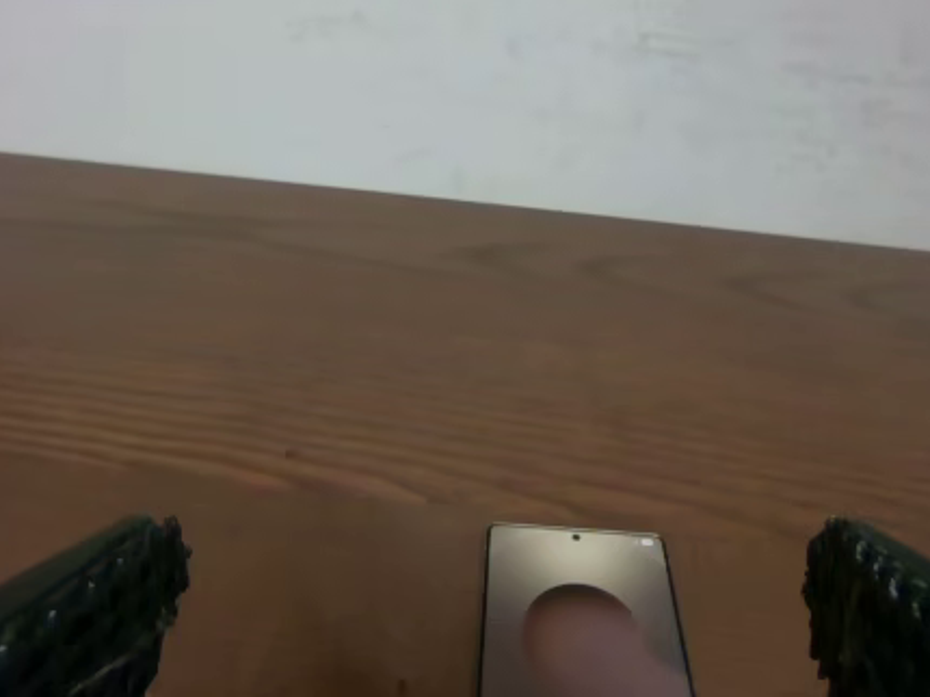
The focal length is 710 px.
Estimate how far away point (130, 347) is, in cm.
39.7
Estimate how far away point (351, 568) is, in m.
0.29
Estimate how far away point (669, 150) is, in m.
0.59
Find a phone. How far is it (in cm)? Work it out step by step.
Position in the image: (582, 639)
Edges: (483, 610), (675, 610)
Size in the image = 675 - 483 = 192 px
Physical size: about 7.5 cm
Distance = focal length * physical size / size in the image = 710 * 7.5 / 192 = 27.7 cm
